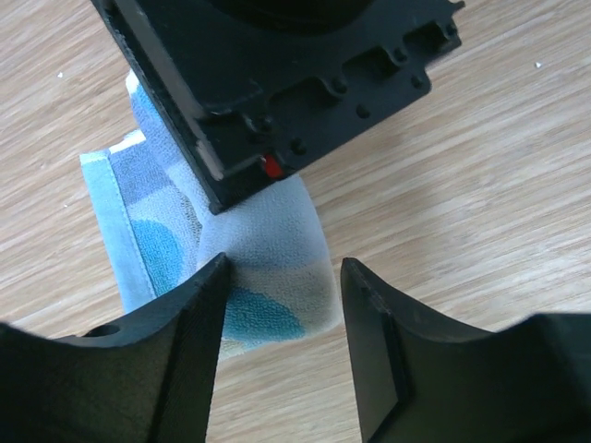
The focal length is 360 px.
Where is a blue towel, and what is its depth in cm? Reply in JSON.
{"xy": [161, 231], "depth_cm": 17.8}
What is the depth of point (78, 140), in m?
0.217
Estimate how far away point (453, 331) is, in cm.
7.5
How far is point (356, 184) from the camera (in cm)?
18.2
